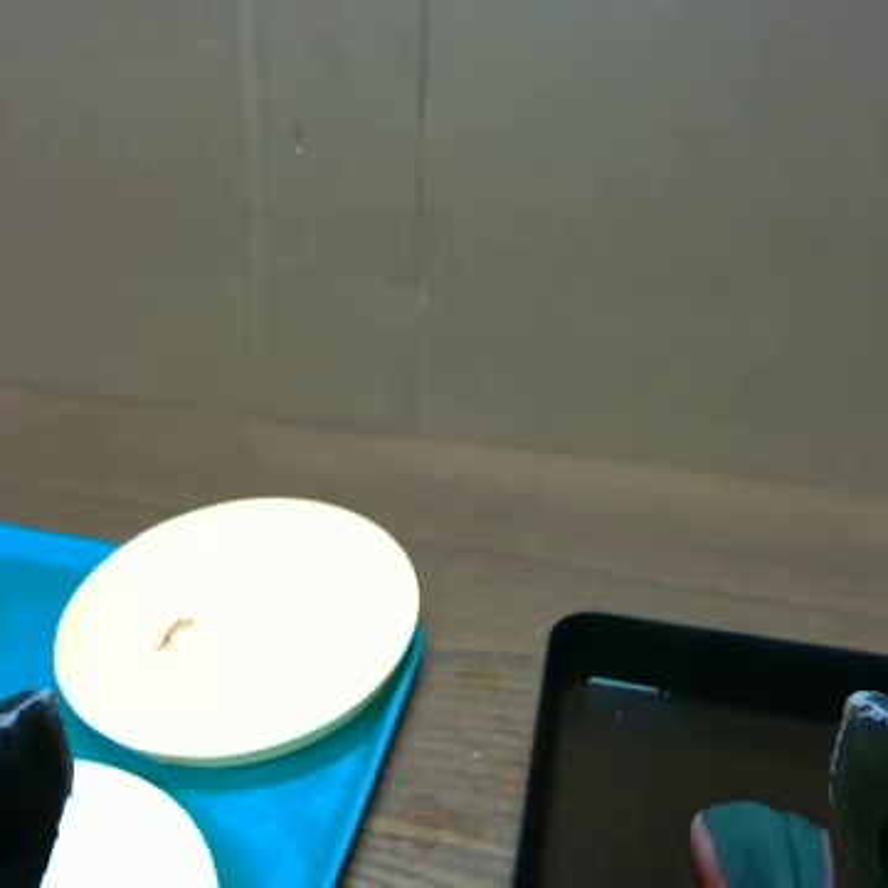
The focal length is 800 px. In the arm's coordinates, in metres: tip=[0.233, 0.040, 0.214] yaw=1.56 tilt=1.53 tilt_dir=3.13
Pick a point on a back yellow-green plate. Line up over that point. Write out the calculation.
Back yellow-green plate: at (240, 627)
Spot straight below the gripper: below the image
Offset right in the image: about -0.108 m
Offset up in the image: about 0.278 m
Image right, in the arm's axes = (cos(yaw), sin(yaw)) = (cos(1.56), sin(1.56)) = (0.011, 1.000)
Image up, in the arm's axes = (-sin(yaw), cos(yaw)) = (-1.000, 0.011)
Move = offset right * image right + offset up * image up = -0.108 * (0.011, 1.000) + 0.278 * (-1.000, 0.011) = (-0.279, -0.105) m
Goal = tip + move = (0.233, 0.040) + (-0.279, -0.105) = (-0.046, -0.065) m
Length of the move = sqrt((-0.279)^2 + (-0.105)^2) = 0.298 m
Lined up to begin with (within 0.02 m)? 0.298 >= 0.02, so no
